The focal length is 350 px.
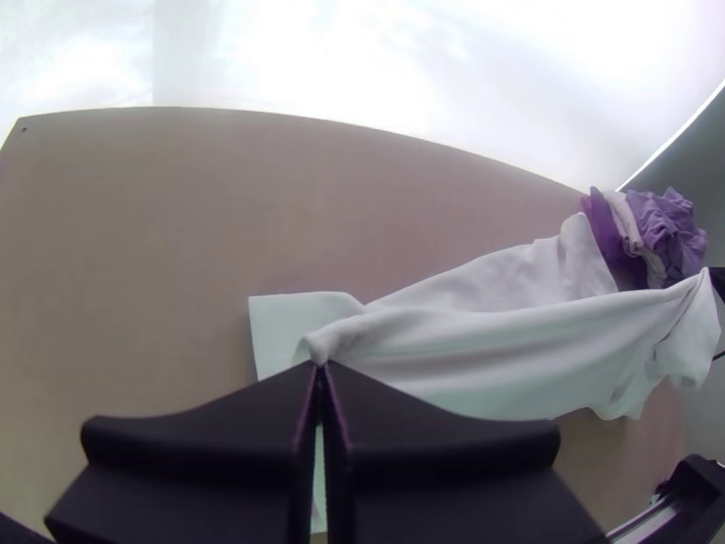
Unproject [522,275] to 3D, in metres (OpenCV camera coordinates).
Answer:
(0.192, 0.003, 0.385)

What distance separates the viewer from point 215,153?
0.31 metres

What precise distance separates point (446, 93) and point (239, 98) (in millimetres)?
400

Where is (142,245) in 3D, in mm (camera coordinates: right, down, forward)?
(-176, -23, 238)

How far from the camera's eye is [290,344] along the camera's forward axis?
249 mm

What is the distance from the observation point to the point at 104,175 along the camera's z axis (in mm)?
248

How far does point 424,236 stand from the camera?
36.5 centimetres

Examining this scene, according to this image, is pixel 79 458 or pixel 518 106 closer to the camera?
pixel 79 458

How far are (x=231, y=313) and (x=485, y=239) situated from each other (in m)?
0.31

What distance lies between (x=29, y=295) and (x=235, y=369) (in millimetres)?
182

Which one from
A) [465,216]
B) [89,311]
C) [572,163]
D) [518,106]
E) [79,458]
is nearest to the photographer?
[79,458]

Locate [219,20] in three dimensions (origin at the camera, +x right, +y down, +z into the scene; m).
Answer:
(-0.203, -0.388, 0.394)

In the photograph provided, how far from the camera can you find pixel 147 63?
40.0 centimetres

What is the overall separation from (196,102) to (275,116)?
0.804ft

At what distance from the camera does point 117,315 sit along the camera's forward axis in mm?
206

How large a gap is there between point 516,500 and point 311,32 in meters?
0.60

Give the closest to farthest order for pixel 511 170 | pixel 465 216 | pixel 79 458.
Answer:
pixel 79 458 → pixel 465 216 → pixel 511 170

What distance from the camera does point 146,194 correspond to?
25.9 centimetres

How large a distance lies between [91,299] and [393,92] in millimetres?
596

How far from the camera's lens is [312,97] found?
22.21 inches

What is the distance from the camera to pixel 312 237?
308 millimetres

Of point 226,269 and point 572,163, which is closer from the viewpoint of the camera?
point 226,269

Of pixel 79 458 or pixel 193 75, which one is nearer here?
pixel 79 458
